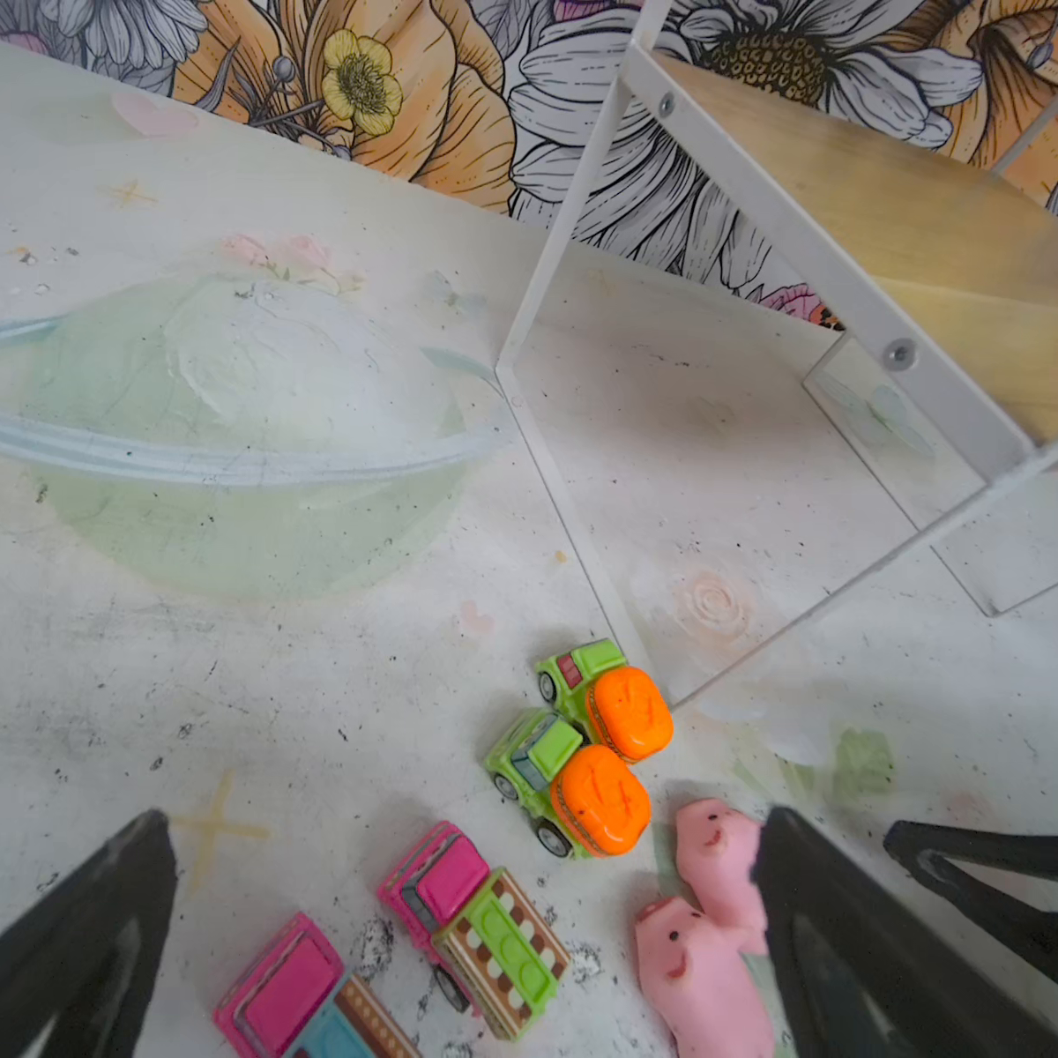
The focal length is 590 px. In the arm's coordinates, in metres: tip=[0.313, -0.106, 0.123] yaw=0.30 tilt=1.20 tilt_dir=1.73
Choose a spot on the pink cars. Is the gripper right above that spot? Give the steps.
Pink cars: pixel (473, 906)
Where the gripper would land: (340, 947)
Error right in the picture ≈ 0.030 m
Error up in the picture ≈ 0.006 m
Picture right, in the arm's axes = (cos(yaw), sin(yaw)) = (cos(0.30), sin(0.30)) = (0.955, 0.296)
Picture up, in the arm's axes = (-sin(yaw), cos(yaw)) = (-0.296, 0.955)
Move = error right × picture right + error up × picture up = 0.030 × (0.955, 0.296) + 0.006 × (-0.296, 0.955) = (0.027, 0.015) m
New position = tip + move = (0.313, -0.106) + (0.027, 0.015) = (0.340, -0.091) m
Distance to move = √(0.027² + 0.015²) = 0.031 m
Lined up (within 0.02 m)? 0.031 ≥ 0.02, so no
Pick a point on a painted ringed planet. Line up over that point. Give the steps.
Painted ringed planet: pixel (211, 413)
Where the gripper would land: (340, 947)
Error right in the picture ≈ -0.083 m
Error up in the picture ≈ 0.185 m
Picture right, in the arm's axes = (cos(yaw), sin(yaw)) = (cos(0.30), sin(0.30)) = (0.955, 0.296)
Picture up, in the arm's axes = (-sin(yaw), cos(yaw)) = (-0.296, 0.955)
Move = error right × picture right + error up × picture up = -0.083 × (0.955, 0.296) + 0.185 × (-0.296, 0.955) = (-0.134, 0.152) m
New position = tip + move = (0.313, -0.106) + (-0.134, 0.152) = (0.179, 0.046) m
Distance to move = √((-0.134)² + 0.152²) = 0.203 m
Lined up already (within 0.02 m)? 0.203 ≥ 0.02, so no
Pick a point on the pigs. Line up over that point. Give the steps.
Pigs: pixel (707, 906)
Where the gripper would land: (340, 947)
Error right in the picture ≈ 0.122 m
Error up in the picture ≈ 0.012 m
Picture right, in the arm's axes = (cos(yaw), sin(yaw)) = (cos(0.30), sin(0.30)) = (0.955, 0.296)
Picture up, in the arm's axes = (-sin(yaw), cos(yaw)) = (-0.296, 0.955)
Move = error right × picture right + error up × picture up = 0.122 × (0.955, 0.296) + 0.012 × (-0.296, 0.955) = (0.113, 0.048) m
New position = tip + move = (0.313, -0.106) + (0.113, 0.048) = (0.426, -0.058) m
Distance to move = √(0.113² + 0.048²) = 0.123 m
Lined up already (within 0.02 m)? 0.123 ≥ 0.02, so no
